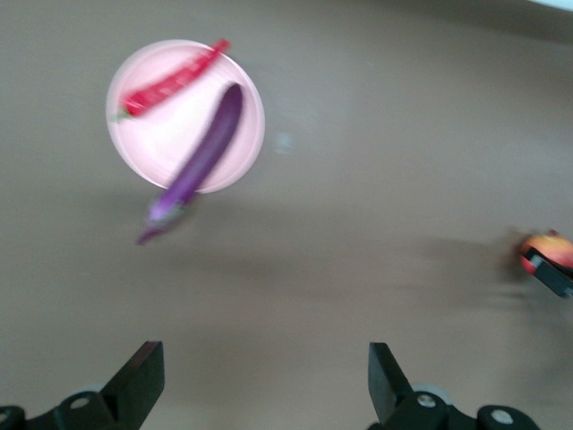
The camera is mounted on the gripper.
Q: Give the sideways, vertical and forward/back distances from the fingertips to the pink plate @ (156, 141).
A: Roughly 177 mm to the left, 143 mm up and 334 mm forward.
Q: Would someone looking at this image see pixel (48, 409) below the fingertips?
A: Yes.
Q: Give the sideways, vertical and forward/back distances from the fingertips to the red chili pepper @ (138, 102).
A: Roughly 186 mm to the left, 188 mm up and 301 mm forward.
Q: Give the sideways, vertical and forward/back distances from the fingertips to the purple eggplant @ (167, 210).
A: Roughly 146 mm to the left, 49 mm up and 286 mm forward.
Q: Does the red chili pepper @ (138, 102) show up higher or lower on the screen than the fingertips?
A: The red chili pepper @ (138, 102) is higher in the photo.
